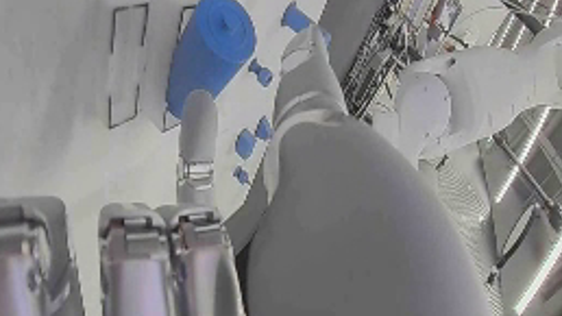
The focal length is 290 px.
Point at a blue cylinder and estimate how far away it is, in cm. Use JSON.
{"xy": [212, 46], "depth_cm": 12.8}
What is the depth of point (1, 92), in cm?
9.1
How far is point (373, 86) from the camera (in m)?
0.781
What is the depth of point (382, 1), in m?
0.565
